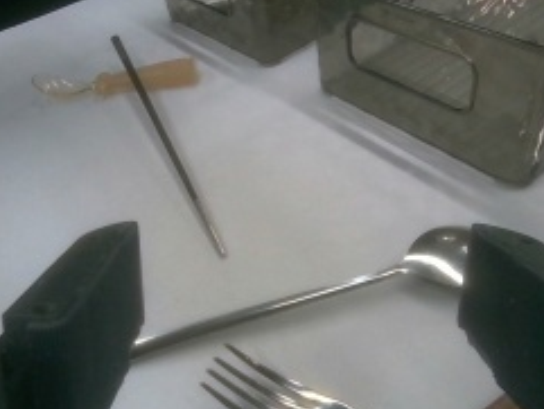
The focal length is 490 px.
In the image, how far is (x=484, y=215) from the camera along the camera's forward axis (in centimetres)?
24.2

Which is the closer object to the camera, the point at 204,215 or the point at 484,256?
the point at 484,256

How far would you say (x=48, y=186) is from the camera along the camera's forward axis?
0.996 feet

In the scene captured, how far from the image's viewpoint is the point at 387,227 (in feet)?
0.802

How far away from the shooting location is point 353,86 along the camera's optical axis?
1.004 ft

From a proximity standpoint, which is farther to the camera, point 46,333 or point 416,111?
point 416,111

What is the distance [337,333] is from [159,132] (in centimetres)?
18.7

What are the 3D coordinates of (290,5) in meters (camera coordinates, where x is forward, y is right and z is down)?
(0.352, 0.013, -0.141)

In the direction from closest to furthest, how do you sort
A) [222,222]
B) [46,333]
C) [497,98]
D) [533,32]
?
[46,333] < [497,98] < [222,222] < [533,32]

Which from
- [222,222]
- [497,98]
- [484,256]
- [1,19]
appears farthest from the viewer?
[1,19]

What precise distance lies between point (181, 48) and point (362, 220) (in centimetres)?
24.2

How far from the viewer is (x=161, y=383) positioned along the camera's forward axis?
0.200m

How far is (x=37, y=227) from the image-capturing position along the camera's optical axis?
10.95 inches

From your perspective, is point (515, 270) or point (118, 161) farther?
point (118, 161)

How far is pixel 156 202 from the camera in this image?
280 mm

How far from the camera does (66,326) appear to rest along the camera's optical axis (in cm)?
6.5

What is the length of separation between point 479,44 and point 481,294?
163 millimetres

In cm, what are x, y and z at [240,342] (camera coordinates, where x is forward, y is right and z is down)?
(20.9, -1.4, 5.9)

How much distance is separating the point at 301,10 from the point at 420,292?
233 mm

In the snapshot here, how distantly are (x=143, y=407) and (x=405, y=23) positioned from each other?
8.43 inches

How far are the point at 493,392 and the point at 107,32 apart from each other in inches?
16.67

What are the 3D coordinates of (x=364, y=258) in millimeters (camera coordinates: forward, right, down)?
(233, 43, 26)

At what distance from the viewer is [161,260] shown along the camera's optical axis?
0.248 m
